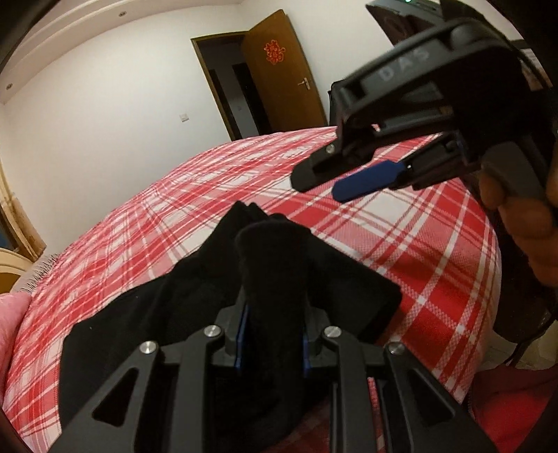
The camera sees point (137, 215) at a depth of 0.575 metres.
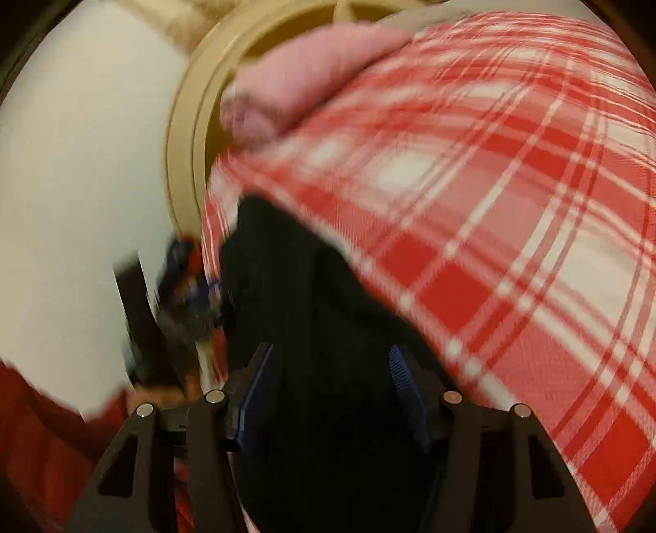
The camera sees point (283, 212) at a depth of 0.264 metres.
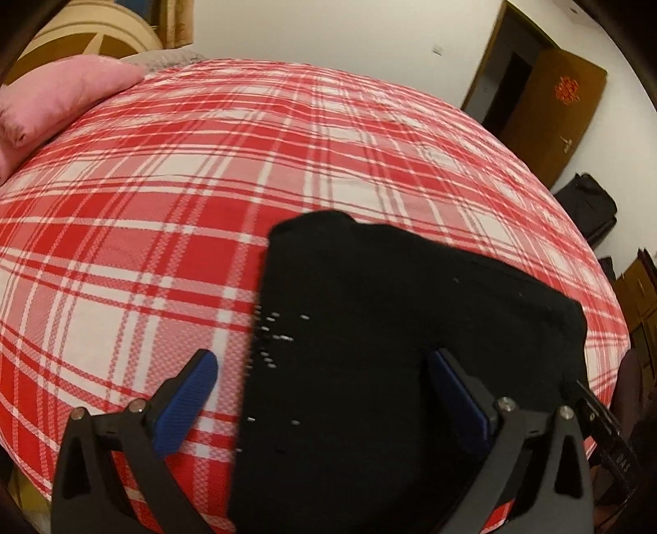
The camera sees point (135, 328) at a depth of 0.100 metres.
